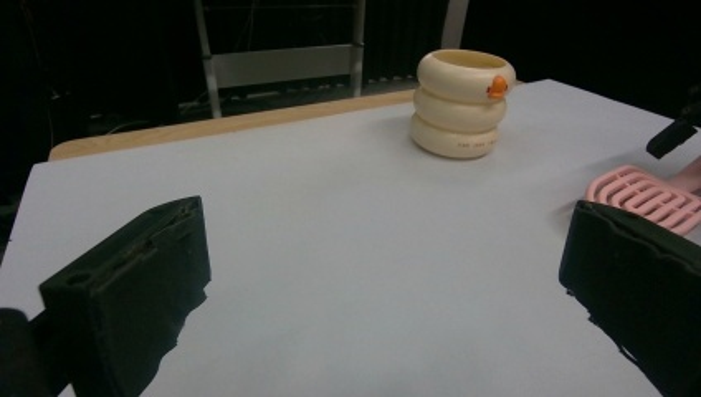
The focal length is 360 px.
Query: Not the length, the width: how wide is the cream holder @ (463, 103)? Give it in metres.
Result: 0.096 m.
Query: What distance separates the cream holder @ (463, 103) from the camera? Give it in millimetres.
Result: 364 mm.
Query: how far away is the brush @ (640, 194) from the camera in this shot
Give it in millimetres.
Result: 300 mm.
